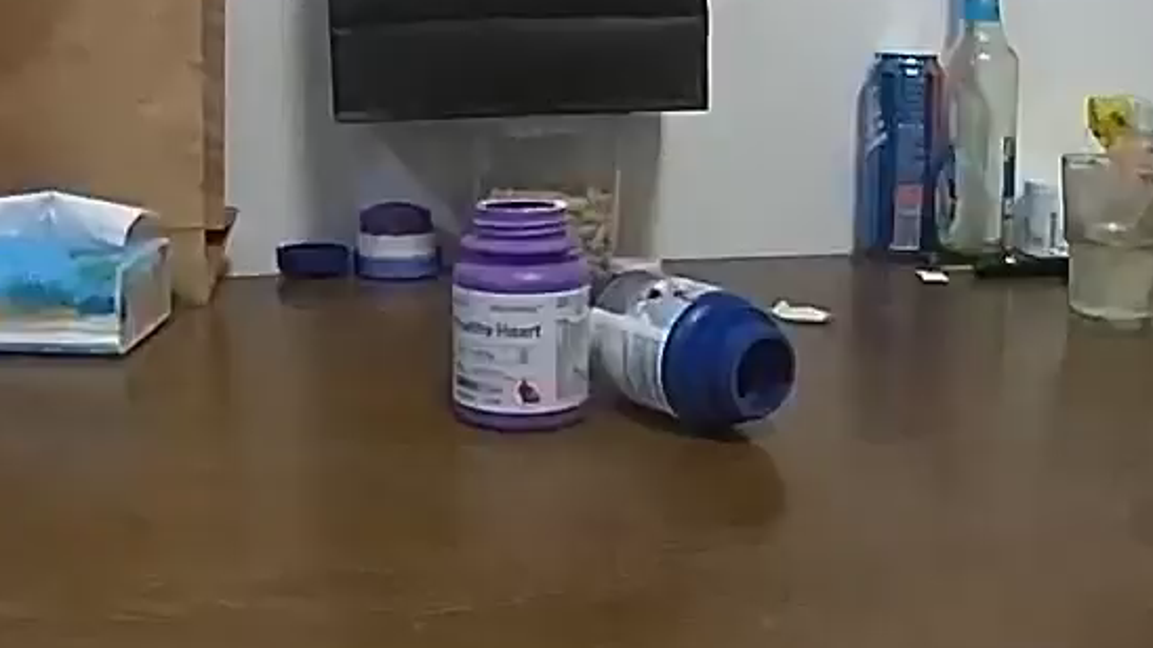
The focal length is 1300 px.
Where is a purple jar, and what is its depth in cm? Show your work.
Position in the image: (514, 274)
Endpoints: (453, 312), (588, 312)
Size in the image = 588 - 453 = 135 px
True size ~ 6.0 cm
Depth = focal length * true size / size in the image = 1300 * 6.0 / 135 = 57.8 cm
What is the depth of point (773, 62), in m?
0.995
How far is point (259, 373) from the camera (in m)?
0.689
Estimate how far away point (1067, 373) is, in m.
0.660
